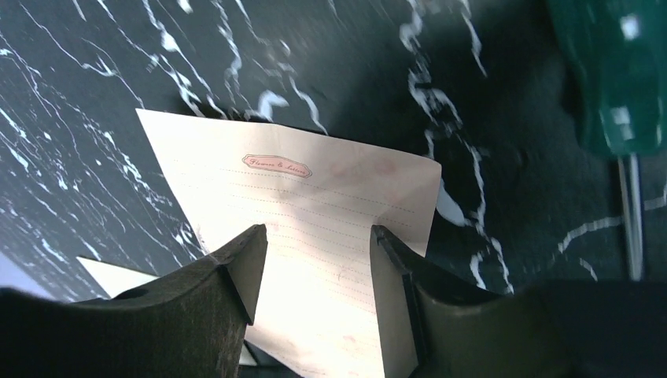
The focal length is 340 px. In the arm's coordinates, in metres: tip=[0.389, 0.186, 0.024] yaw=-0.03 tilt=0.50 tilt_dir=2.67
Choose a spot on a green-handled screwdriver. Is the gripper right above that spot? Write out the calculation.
Green-handled screwdriver: at (609, 31)
Spot straight below the gripper: (329, 214)
Gap right in the image ≈ 0.070 m
Gap up in the image ≈ 0.091 m
Image right, in the arm's axes = (cos(yaw), sin(yaw)) = (cos(-0.03), sin(-0.03)) = (1.000, -0.030)
Image up, in the arm's axes = (-sin(yaw), cos(yaw)) = (0.030, 1.000)
Move = gap right × image right + gap up × image up = 0.070 × (1.000, -0.030) + 0.091 × (0.030, 1.000) = (0.073, 0.089) m
Target = tip + move = (0.389, 0.186) + (0.073, 0.089) = (0.462, 0.275) m
Length of the move = √(0.073² + 0.089²) = 0.115 m
Lined up (within 0.02 m)? 0.115 ≥ 0.02, so no
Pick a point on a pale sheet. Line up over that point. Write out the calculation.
Pale sheet: at (302, 181)
Spot straight below the gripper: (329, 214)
Gap right in the image ≈ -0.012 m
Gap up in the image ≈ 0.016 m
Image right, in the arm's axes = (cos(yaw), sin(yaw)) = (cos(-0.03), sin(-0.03)) = (1.000, -0.030)
Image up, in the arm's axes = (-sin(yaw), cos(yaw)) = (0.030, 1.000)
Move = gap right × image right + gap up × image up = -0.012 × (1.000, -0.030) + 0.016 × (0.030, 1.000) = (-0.012, 0.016) m
Target = tip + move = (0.389, 0.186) + (-0.012, 0.016) = (0.377, 0.202) m
Length of the move = √((-0.012)² + 0.016²) = 0.02000 m
Lined up before the move (within 0.02 m)? 0.02000 ≥ 0.02, so no
